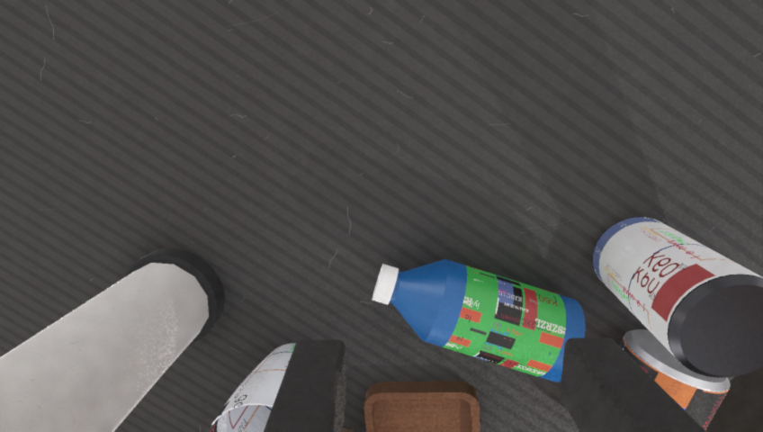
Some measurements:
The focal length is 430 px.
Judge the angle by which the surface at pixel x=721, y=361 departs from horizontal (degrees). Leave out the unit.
0
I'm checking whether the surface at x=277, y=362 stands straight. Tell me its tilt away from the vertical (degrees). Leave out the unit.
9
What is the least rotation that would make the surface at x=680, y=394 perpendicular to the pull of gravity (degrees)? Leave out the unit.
17
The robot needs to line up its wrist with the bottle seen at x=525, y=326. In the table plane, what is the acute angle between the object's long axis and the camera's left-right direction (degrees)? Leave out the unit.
17
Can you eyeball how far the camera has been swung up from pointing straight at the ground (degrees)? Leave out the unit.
17
